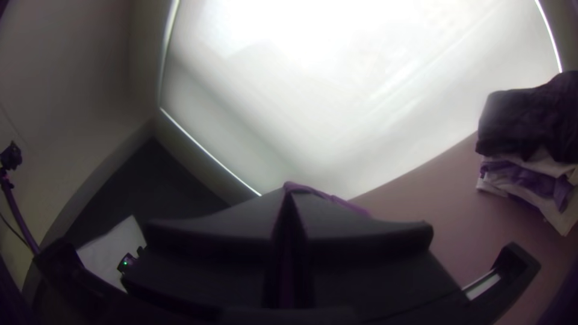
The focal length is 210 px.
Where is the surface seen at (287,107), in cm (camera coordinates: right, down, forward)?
(-0.9, -13.2, 88.2)

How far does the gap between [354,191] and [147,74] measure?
1.49 meters

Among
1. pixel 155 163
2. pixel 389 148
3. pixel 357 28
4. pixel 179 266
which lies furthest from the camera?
pixel 155 163

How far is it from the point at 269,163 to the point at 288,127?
0.30 meters

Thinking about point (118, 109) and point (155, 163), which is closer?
point (118, 109)

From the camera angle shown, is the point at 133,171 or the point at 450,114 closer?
the point at 450,114

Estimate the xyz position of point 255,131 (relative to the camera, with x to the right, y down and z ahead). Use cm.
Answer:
(-17.4, -3.4, 105.2)

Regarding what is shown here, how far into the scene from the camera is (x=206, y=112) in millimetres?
1127

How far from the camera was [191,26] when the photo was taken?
801mm

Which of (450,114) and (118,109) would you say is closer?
(450,114)

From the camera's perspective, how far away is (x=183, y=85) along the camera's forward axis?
1073 millimetres

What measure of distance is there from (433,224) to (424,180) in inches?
7.01

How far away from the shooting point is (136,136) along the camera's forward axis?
4.673ft

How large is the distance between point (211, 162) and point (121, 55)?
1.05 m

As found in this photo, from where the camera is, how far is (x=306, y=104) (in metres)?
0.84

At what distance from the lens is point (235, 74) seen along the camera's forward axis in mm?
888

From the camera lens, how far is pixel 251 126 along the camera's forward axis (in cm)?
104.2

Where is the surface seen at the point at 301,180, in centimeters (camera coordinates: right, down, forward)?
(6.9, 23.4, 113.1)

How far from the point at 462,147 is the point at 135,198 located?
7.054 feet

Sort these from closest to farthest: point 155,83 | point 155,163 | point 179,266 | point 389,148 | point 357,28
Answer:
1. point 179,266
2. point 357,28
3. point 389,148
4. point 155,83
5. point 155,163

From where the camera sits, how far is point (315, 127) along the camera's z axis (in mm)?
888

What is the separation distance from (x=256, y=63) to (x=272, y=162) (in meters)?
0.56

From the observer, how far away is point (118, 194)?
1314mm
